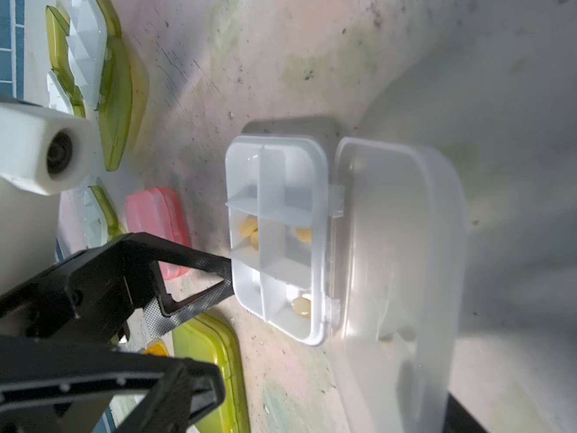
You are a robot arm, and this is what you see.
[request] Check whether the green lid at (204,337) lies right of the TCP. True or false?
[reply] False.
[request] Along the line the hand is pointing, how far ahead of the fingertips does the green lid at (204,337) lie (cm)?
[reply] 9
